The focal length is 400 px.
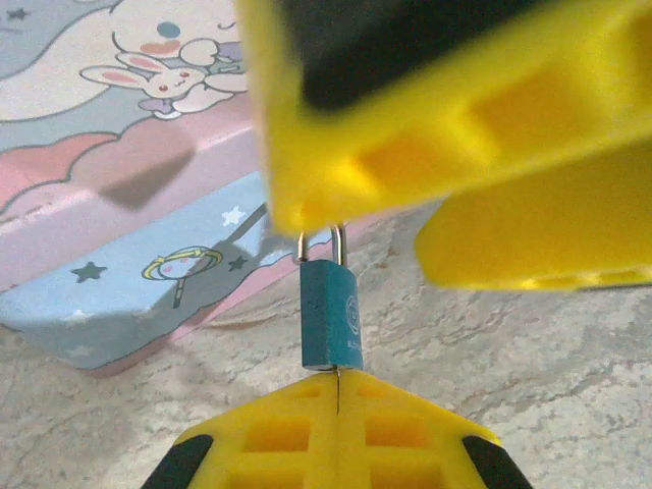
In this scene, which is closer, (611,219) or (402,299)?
(611,219)

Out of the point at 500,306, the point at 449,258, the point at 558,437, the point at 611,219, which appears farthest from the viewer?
the point at 500,306

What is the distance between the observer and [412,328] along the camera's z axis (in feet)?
0.454

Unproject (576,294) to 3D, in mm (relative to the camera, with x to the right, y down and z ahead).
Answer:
(93, 19, 147)

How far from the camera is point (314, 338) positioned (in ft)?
0.291

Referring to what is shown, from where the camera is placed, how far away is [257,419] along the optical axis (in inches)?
2.77

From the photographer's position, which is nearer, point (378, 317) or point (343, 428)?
point (343, 428)

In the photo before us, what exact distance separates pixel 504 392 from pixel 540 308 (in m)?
0.036

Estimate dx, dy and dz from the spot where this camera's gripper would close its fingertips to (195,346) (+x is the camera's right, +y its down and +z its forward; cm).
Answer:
(-4.5, 0.0, 4.0)

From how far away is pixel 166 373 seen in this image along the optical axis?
0.128 meters

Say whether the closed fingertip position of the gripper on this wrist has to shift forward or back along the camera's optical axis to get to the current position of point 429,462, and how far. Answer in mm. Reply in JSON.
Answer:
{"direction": "back", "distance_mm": 35}

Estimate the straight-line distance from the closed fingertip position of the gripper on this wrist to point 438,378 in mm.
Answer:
51

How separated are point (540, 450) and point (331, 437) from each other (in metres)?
0.088

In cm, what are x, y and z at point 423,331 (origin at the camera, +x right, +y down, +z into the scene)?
(3.4, 3.0, 13.8)

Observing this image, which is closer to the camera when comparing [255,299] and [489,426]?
[489,426]

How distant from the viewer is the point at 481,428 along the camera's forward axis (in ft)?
0.217

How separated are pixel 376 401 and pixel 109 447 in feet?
0.288

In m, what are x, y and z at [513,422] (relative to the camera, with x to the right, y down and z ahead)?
(0.058, 0.055, 0.122)

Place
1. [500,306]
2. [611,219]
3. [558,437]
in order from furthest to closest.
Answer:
[500,306] > [558,437] > [611,219]

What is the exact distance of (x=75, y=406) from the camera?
121 mm

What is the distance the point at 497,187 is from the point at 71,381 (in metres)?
0.134

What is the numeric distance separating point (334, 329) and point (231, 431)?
0.104 ft

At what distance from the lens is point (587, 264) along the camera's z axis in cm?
6.2

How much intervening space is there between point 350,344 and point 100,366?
80mm

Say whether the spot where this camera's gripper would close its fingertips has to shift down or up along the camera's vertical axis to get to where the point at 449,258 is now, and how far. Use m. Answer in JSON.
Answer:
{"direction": "up", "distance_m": 0.032}

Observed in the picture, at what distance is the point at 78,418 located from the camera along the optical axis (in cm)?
11.9

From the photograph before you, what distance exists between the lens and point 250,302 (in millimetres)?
142
